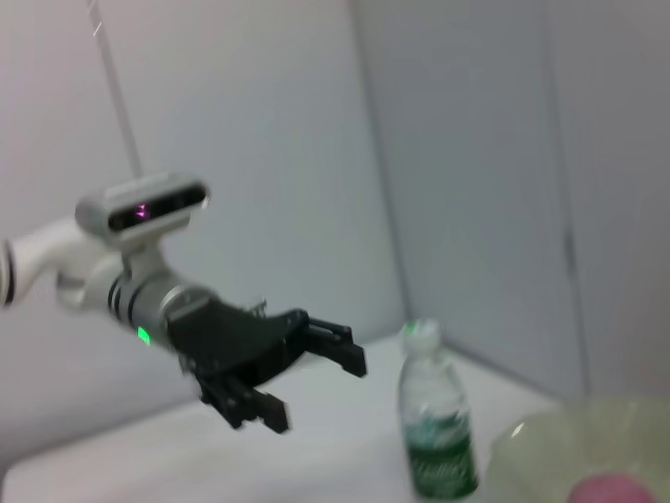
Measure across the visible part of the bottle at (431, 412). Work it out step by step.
True size ~ 5.7 cm
Opposite edges: (401, 417), (468, 408)
Size in pixels = sqrt((468 - 401)**2 + (417 - 408)**2) = 68 px
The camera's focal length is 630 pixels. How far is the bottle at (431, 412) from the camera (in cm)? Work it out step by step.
Depth = focal length * true size / size in pixels = 630 * 5.7 / 68 = 52.8 cm
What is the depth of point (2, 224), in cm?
77.1
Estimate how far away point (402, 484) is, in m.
0.611
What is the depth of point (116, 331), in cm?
85.2
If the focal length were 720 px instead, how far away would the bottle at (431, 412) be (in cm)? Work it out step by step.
Depth = focal length * true size / size in pixels = 720 * 5.7 / 68 = 60.4 cm
